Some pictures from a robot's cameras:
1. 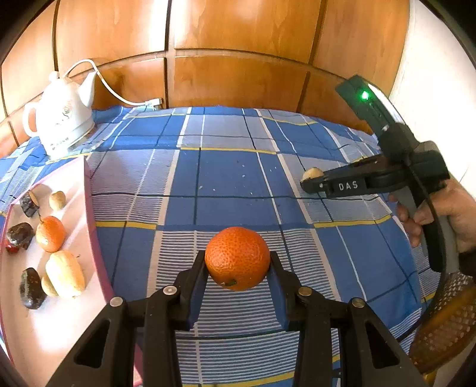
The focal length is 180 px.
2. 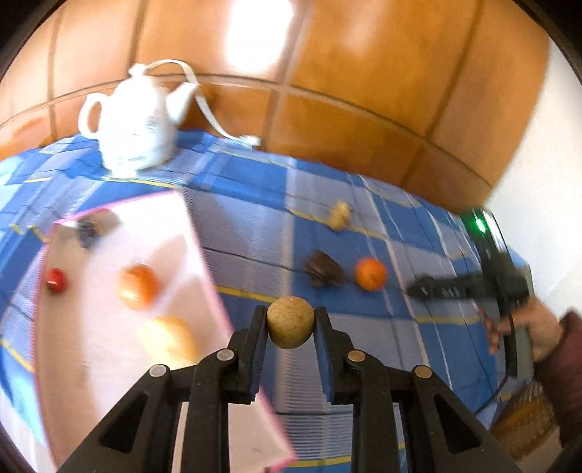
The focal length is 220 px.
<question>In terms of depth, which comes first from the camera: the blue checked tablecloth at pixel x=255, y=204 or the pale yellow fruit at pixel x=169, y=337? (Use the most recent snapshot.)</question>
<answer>the pale yellow fruit</answer>
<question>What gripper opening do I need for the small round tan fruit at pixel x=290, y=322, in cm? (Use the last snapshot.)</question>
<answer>2.4 centimeters</answer>
